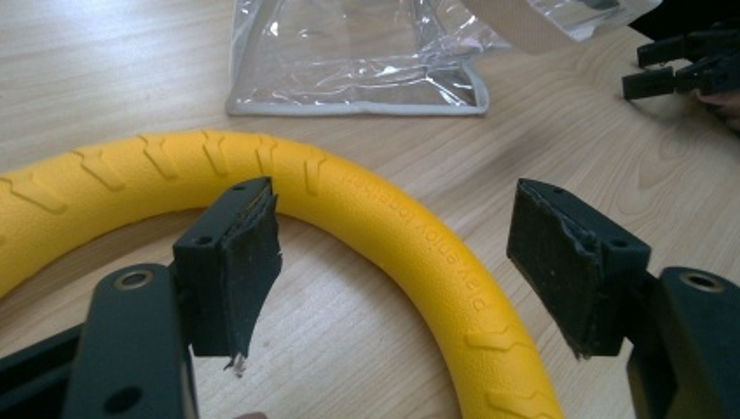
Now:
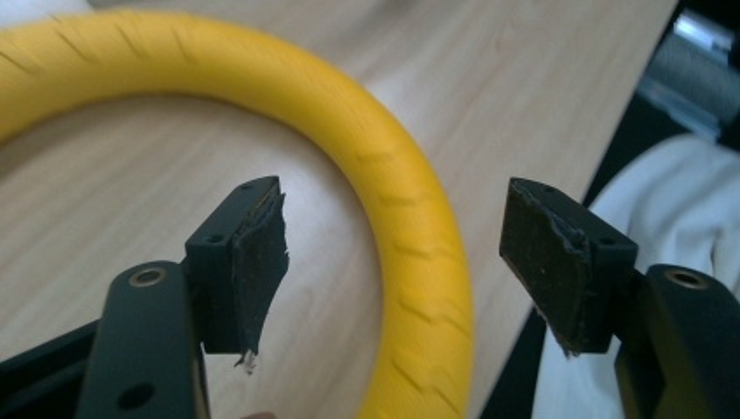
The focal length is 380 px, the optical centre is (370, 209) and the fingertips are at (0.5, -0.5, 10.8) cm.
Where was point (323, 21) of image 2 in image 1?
[432, 170]
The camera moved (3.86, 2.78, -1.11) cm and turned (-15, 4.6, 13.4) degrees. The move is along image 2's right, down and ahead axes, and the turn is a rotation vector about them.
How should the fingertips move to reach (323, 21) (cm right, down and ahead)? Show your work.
Same point in image 1: (432, 170)
Lens distortion: small
Without the rotation = (432, 170) rotated by (15, -4.6, -13.4) degrees = (381, 55)
Disparity in x = 381 − 323 = 58 px
Pixels from centre = 381 − 370 = 11 px
Depth = (focal length × move right − pixels from centre × move ahead) / disparity = (380 × 3.86 − 11 × (-1.11)) / 58 = (1466.8 − (-12.21)) / 58 = 1479.01 / 58 = 25.5 cm
Right of the camera = (x − centre x) × depth / focal length = (323 − 370) × 25.5 / 380 = -3.2 cm
Down from the camera = (y − centre y) × depth / focal length = (21 − 209) × 25.5 / 380 = -12.6 cm
From the fingertips = (right, down, depth) − fingertips = (-3.2, -12.6, 25.5) − (0.5, -0.5, 10.8) = (-3.7, -12.1, 14.7) cm
Would closing now pinch that exact spot? no
